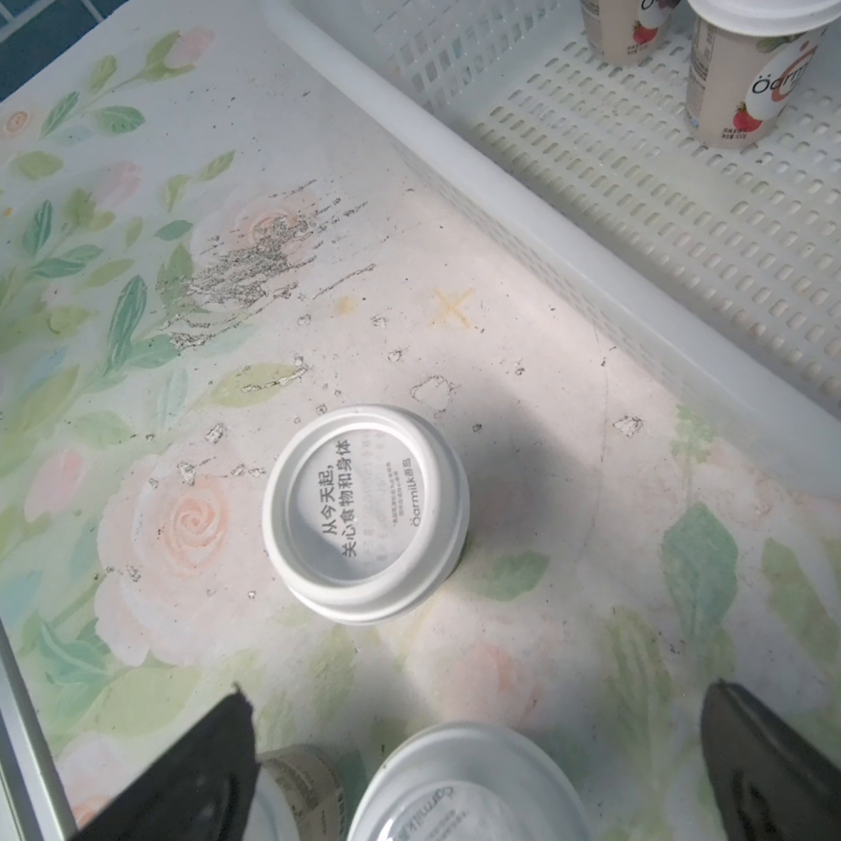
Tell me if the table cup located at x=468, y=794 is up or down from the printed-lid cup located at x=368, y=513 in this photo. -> down
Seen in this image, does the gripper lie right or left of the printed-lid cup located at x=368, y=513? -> right
